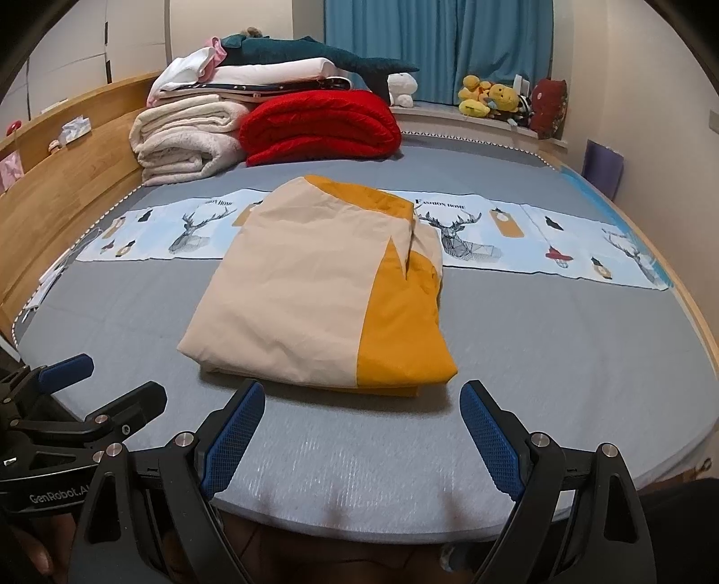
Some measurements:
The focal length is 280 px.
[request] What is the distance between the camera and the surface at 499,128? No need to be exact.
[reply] The distance from the camera to the surface at 499,128 is 109 cm.
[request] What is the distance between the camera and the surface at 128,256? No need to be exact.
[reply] The distance from the camera to the surface at 128,256 is 52 cm.
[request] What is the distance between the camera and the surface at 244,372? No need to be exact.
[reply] The distance from the camera to the surface at 244,372 is 26 cm.
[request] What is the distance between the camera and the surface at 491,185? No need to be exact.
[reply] The distance from the camera to the surface at 491,185 is 73 cm.
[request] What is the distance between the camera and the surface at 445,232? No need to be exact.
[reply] The distance from the camera to the surface at 445,232 is 51 cm.
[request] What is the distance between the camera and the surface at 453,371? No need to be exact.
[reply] The distance from the camera to the surface at 453,371 is 23 cm.
